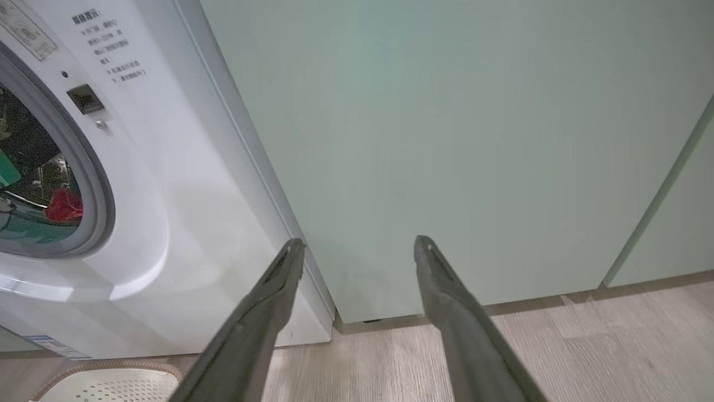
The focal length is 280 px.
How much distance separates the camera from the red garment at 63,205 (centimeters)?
31.6
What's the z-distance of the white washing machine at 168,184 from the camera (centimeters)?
25.6
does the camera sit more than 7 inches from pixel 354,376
Yes.
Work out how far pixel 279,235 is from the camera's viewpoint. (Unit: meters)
0.318
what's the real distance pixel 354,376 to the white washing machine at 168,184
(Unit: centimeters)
41.5
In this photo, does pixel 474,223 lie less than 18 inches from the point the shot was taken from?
Yes.
